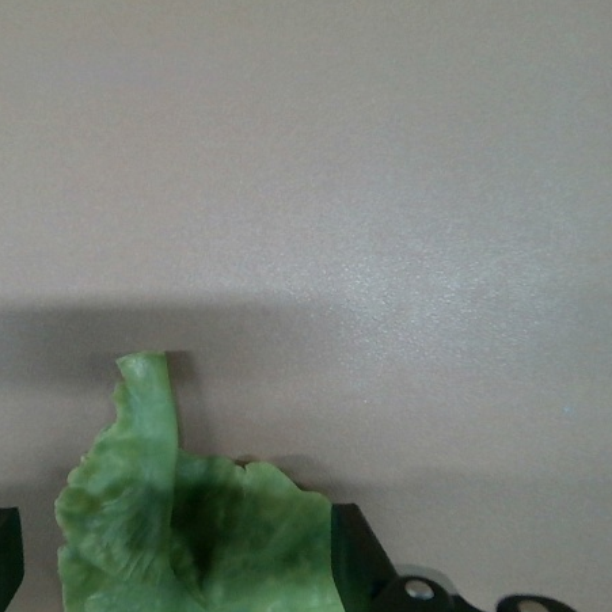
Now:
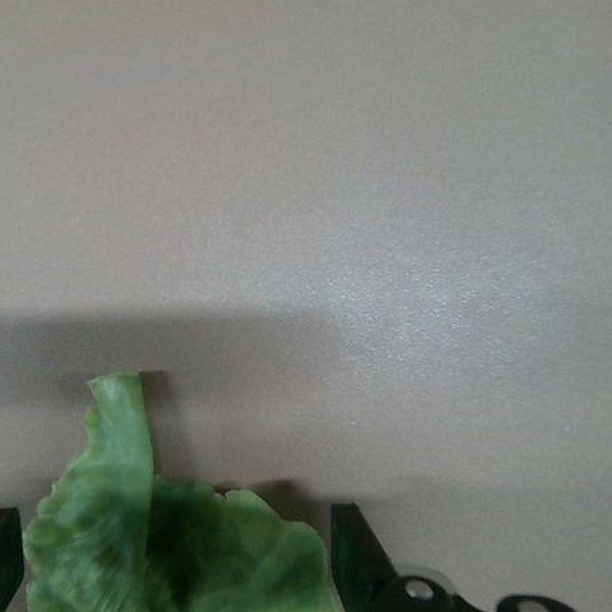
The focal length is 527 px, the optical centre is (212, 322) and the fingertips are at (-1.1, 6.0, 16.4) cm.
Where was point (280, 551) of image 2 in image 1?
[295, 520]
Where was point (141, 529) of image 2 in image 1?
[167, 498]
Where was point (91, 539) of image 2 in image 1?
[119, 506]
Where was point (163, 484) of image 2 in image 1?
[186, 457]
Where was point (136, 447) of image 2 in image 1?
[162, 421]
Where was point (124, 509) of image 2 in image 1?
[150, 479]
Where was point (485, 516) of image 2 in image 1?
[486, 497]
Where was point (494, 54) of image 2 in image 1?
[507, 51]
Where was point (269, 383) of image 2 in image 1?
[286, 363]
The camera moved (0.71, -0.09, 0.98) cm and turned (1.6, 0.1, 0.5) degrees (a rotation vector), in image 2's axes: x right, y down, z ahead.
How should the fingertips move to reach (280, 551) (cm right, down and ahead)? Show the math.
In image 1: (295, 520)
Lens distortion: small
Corrected for the turn = (295, 520) rotated by (-1.6, -0.1, -0.5) degrees = (297, 536)
Shift in x = 297 − 280 = 17 px
Pixels from centre = 297 − 212 = 85 px
Depth = (focal length × move right − pixels from centre × move ahead) / shift = (527 × 0.71 − 85 × 0.98) / 17 = (374.17 − 83.3) / 17 = 290.87 / 17 = 17.1 cm
Right of the camera = (x − centre x) × depth / focal length = (280 − 212) × 17.1 / 527 = 2.2 cm
Down from the camera = (y − centre y) × depth / focal length = (551 − 322) × 17.1 / 527 = 7.4 cm
Offset = (right, down, depth) − fingertips = (2.2, 7.4, 17.1) − (-1.1, 6.0, 16.4) = (3.3, 1.4, 0.7) cm
Would the fingertips close on that exact spot? maybe
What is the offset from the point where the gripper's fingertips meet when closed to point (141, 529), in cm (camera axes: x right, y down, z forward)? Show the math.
In image 1: (167, 498)
Lens distortion: small
Corrected for the turn = (167, 498) rotated by (-1.6, -0.1, -0.5) degrees = (167, 515)
Shift in x = 167 − 141 = 26 px
Pixels from centre = 167 − 212 = -45 px
Depth = (focal length × move right − pixels from centre × move ahead) / shift = (527 × 0.71 − (-45) × 0.98) / 26 = (374.17 − (-44.1)) / 26 = 418.27 / 26 = 16.1 cm
Right of the camera = (x − centre x) × depth / focal length = (141 − 212) × 16.1 / 527 = -2.2 cm
Down from the camera = (y − centre y) × depth / focal length = (529 − 322) × 16.1 / 527 = 6.3 cm
Offset = (right, down, depth) − fingertips = (-2.2, 6.3, 16.1) − (-1.1, 6.0, 16.4) = (-1.1, 0.3, -0.3) cm
Would the fingertips close on that exact spot? yes
